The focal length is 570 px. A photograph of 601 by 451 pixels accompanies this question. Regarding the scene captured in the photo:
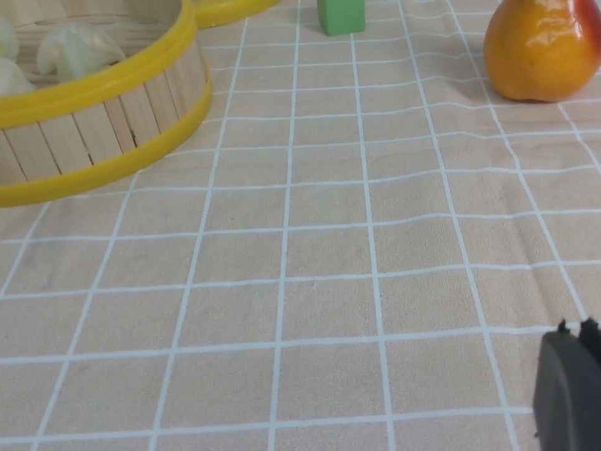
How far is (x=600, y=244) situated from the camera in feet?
0.955

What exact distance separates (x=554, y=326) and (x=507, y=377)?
0.038 metres

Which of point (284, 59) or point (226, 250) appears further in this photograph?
point (284, 59)

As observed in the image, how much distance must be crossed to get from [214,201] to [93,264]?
0.249 ft

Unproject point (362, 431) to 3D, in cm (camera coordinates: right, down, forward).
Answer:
(2.6, 8.5, 23.1)

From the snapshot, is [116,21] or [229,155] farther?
[116,21]

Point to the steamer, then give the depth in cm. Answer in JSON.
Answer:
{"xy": [62, 151], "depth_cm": 35.2}

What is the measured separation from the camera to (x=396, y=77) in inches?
17.35

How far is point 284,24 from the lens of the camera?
531 millimetres

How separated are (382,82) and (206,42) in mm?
173

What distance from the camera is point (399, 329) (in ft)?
0.874

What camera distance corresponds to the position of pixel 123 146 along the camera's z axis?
0.369 m

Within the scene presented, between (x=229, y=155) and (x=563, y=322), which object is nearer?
(x=563, y=322)

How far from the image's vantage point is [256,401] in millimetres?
247

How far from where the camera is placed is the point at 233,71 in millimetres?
472

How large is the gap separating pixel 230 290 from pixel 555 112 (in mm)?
256

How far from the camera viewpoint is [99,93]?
0.342 metres

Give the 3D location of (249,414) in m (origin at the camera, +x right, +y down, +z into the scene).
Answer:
(-0.022, 0.080, 0.244)
